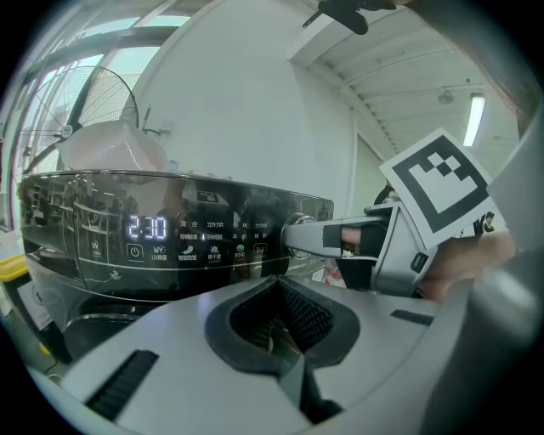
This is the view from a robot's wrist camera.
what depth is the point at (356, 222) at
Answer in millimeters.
It's 87 millimeters away.
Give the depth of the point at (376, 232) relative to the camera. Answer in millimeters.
It's about 79 millimeters away.
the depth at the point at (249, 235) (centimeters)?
Depth: 14.5 centimeters.
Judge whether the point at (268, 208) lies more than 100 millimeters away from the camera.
Yes.
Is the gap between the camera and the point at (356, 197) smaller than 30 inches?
No.
